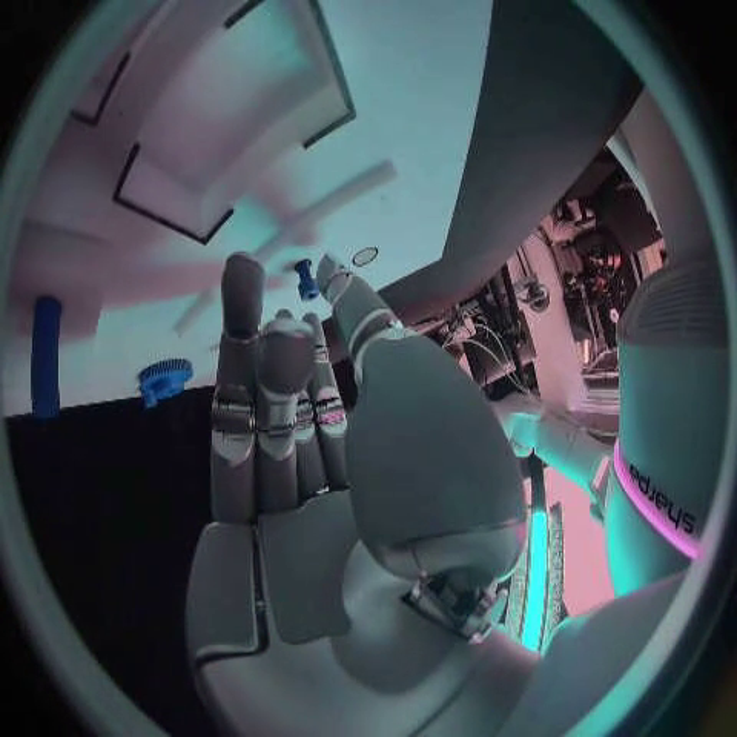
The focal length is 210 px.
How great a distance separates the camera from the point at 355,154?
0.076m

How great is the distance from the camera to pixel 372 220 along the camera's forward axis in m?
0.126

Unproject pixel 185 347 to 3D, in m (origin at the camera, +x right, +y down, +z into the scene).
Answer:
(-0.168, -0.015, 0.151)

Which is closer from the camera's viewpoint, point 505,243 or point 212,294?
point 212,294

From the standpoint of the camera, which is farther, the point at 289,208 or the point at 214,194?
the point at 289,208

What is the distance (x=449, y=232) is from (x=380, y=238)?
87 mm

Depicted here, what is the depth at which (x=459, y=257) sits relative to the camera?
25.7 centimetres

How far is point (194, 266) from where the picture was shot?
0.086 m

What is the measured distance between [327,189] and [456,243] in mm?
186

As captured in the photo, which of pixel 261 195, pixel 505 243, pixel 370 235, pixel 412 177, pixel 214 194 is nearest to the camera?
pixel 214 194

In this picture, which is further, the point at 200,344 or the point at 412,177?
the point at 200,344

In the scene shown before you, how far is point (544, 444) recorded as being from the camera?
0.366 meters

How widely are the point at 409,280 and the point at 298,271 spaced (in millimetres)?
185

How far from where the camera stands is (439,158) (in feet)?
0.306

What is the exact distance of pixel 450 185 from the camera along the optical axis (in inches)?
4.62

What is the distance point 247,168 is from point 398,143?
0.234 feet

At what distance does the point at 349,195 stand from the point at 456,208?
0.348 ft

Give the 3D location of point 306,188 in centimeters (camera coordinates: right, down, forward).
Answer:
(-2.7, -6.7, 8.1)

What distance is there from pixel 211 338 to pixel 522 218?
379mm

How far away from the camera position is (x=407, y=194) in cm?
11.4

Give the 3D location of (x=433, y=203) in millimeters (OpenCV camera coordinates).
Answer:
(52, -98, 132)

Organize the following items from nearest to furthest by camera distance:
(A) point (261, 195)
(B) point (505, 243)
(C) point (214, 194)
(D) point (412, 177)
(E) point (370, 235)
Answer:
(C) point (214, 194)
(A) point (261, 195)
(D) point (412, 177)
(E) point (370, 235)
(B) point (505, 243)

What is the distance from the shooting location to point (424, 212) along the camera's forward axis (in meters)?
0.139
